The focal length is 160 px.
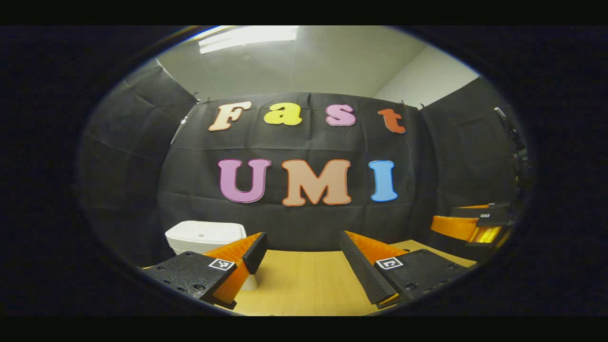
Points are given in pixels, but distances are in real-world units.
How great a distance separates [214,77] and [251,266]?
2.760 m

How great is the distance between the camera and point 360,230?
67.6cm

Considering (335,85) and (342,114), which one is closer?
(342,114)

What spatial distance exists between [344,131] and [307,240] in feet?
2.294

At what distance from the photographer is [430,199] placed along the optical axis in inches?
23.42

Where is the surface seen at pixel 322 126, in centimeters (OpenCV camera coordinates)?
(10.6, -30.5, 82.5)

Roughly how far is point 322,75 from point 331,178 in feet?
6.049

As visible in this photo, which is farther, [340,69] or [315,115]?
[340,69]

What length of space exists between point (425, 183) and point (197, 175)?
131.8 cm

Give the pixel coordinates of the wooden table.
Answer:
(304, 285)

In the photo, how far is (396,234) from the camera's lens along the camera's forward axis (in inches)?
24.57

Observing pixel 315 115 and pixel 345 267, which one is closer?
pixel 345 267

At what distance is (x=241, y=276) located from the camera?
0.232ft

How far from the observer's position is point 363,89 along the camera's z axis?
177.1 cm

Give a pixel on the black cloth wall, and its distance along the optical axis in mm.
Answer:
(304, 142), 784 mm

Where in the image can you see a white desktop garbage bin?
[205, 237]

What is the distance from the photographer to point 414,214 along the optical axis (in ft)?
2.019

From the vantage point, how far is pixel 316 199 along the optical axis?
719mm

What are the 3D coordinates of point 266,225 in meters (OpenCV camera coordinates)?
(-0.196, 0.319, 0.729)

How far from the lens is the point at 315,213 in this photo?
2.341ft
